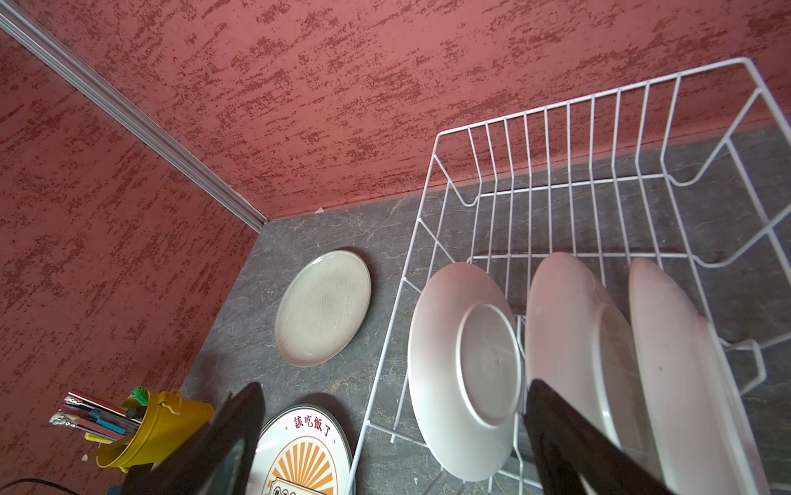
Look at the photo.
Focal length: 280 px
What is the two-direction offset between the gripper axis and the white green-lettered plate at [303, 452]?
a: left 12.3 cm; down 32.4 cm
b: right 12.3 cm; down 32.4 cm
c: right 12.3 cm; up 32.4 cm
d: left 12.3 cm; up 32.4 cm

a

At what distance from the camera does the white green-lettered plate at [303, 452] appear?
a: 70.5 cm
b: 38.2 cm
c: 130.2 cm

b

